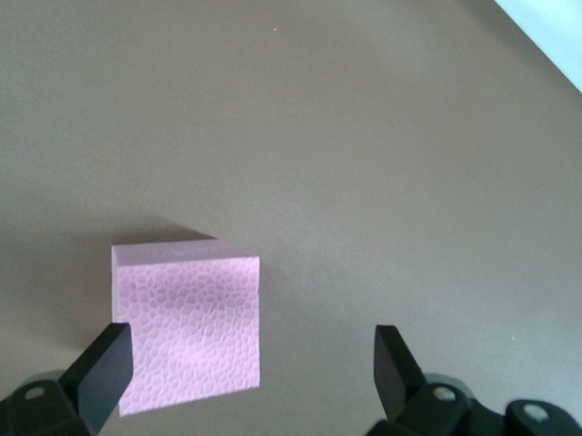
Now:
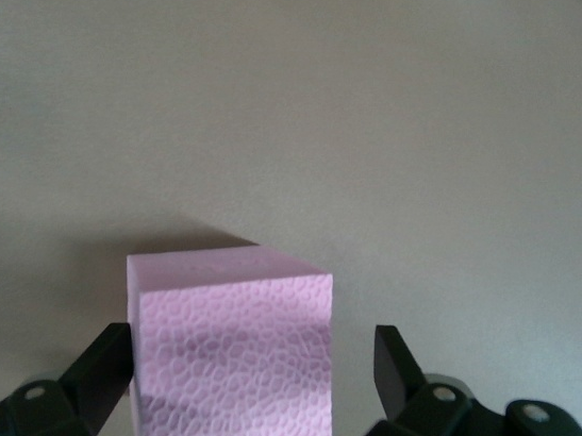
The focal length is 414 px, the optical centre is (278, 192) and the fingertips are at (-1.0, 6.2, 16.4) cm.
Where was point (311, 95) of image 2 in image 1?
[260, 119]
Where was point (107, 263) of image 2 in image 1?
[97, 250]
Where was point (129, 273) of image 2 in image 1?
[113, 258]
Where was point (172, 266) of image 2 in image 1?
[145, 252]
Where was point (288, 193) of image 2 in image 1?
[242, 198]
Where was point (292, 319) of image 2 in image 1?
[228, 289]
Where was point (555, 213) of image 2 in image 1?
[476, 215]
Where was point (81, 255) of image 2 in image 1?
[77, 244]
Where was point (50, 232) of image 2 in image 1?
[53, 226]
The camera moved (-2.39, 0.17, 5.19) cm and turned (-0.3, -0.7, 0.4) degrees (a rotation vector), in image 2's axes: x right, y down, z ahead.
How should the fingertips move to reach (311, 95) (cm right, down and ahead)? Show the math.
Match in image 1: (260, 119)
Lens distortion: small
With the camera's turn undone = (260, 119) rotated by (0.3, 0.7, -0.4) degrees = (265, 117)
Shift in x = 265 - 311 = -46 px
Pixels from centre = 265 - 278 = -13 px
Depth = (focal length · move right - pixels from centre · move ahead) / shift = (414 · (-2.39) - (-13) · 5.19) / (-46) = (-989.46 - (-67.47)) / (-46) = -921.99 / (-46) = 20.0 cm
Right of the camera = (x - centre x) · depth / focal length = (311 - 278) · 20.0 / 414 = 1.6 cm
Down from the camera = (y - centre y) · depth / focal length = (95 - 192) · 20.0 / 414 = -4.7 cm
From the fingertips = (right, down, depth) - fingertips = (1.6, -4.7, 20.0) - (-1.0, 6.2, 16.4) = (2.6, -10.9, 3.6) cm
If I closed now, would that point be between the fingertips? no
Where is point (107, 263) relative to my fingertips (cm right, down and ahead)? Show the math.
Match in image 1: (97, 250)
Lens distortion: small
With the camera's turn undone = (97, 250) rotated by (0.3, 0.7, -0.4) degrees = (104, 249)
Shift in y = 249 - 263 = -14 px
Pixels from centre = 249 - 192 = 57 px
Depth = (focal length · move down - pixels from centre · move ahead) / shift = (414 · 0.17 - 57 · 5.19) / (-14) = (70.38 - 295.83) / (-14) = -225.45 / (-14) = 16.1 cm
Right of the camera = (x - centre x) · depth / focal length = (107 - 278) · 16.1 / 414 = -6.7 cm
Down from the camera = (y - centre y) · depth / focal length = (263 - 192) · 16.1 / 414 = 2.8 cm
From the fingertips = (right, down, depth) - fingertips = (-6.7, 2.8, 16.1) - (-1.0, 6.2, 16.4) = (-5.7, -3.4, -0.3) cm
If I closed now, would that point be between the fingertips? no
